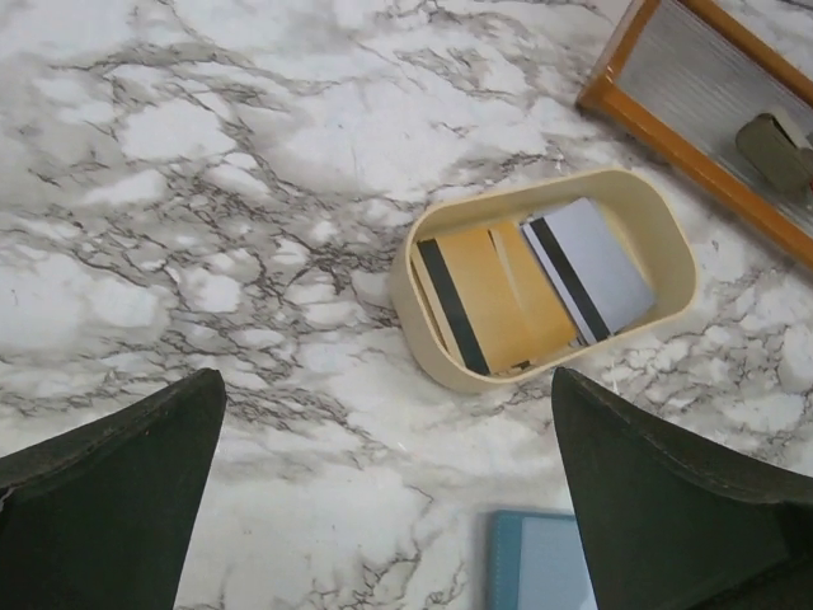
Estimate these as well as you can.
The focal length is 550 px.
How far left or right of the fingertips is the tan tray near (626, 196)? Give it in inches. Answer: Maybe 6 in right.
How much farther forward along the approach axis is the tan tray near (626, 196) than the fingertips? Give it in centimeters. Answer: The tan tray near (626, 196) is 21 cm ahead.
